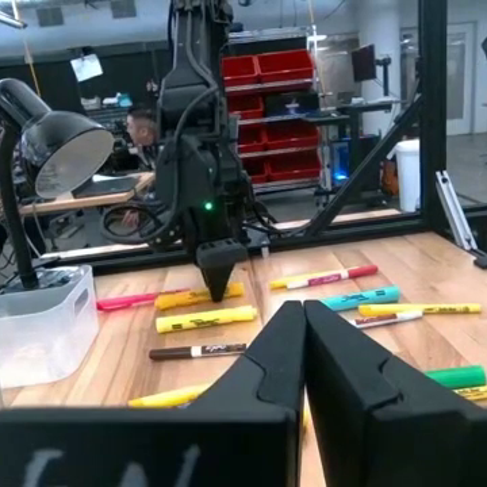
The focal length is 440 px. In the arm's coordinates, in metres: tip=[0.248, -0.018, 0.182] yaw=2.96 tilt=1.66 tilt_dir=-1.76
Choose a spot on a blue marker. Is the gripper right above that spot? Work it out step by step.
Blue marker: pixel (378, 296)
Where the gripper would land: below the picture
Error right in the picture ≈ 0.111 m
Error up in the picture ≈ 0.402 m
Picture right, in the arm's axes = (cos(yaw), sin(yaw)) = (cos(2.96), sin(2.96)) = (-0.984, 0.181)
Picture up, in the arm's axes = (-sin(yaw), cos(yaw)) = (-0.181, -0.984)
Move = error right × picture right + error up × picture up = 0.111 × (-0.984, 0.181) + 0.402 × (-0.181, -0.984) = (-0.182, -0.375) m
New position = tip + move = (0.248, -0.018) + (-0.182, -0.375) = (0.066, -0.393) m
Distance to move = √((-0.182)² + (-0.375)²) = 0.417 m
Lined up (within 0.02 m)? 0.417 ≥ 0.02, so no
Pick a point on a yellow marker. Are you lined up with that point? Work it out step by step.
Yellow marker: pixel (222, 317)
Where the gripper would land: below the picture
Error right in the picture ≈ -0.080 m
Error up in the picture ≈ 0.389 m
Picture right, in the arm's axes = (cos(yaw), sin(yaw)) = (cos(2.96), sin(2.96)) = (-0.984, 0.181)
Picture up, in the arm's axes = (-sin(yaw), cos(yaw)) = (-0.181, -0.984)
Move = error right × picture right + error up × picture up = -0.080 × (-0.984, 0.181) + 0.389 × (-0.181, -0.984) = (0.008, -0.397) m
New position = tip + move = (0.248, -0.018) + (0.008, -0.397) = (0.256, -0.415) m
Distance to move = √(0.008² + (-0.397)²) = 0.397 m
Lined up (within 0.02 m)? 0.397 ≥ 0.02, so no
